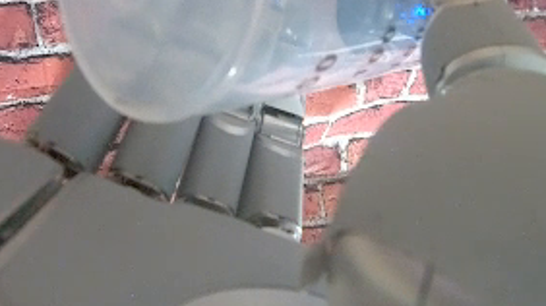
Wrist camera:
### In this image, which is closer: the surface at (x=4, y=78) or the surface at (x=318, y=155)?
the surface at (x=4, y=78)

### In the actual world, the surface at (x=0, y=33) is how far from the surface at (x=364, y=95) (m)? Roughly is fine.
around 0.56 meters

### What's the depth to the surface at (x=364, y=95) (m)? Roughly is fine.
around 0.71 meters

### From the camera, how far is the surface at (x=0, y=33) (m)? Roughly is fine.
around 0.57 meters

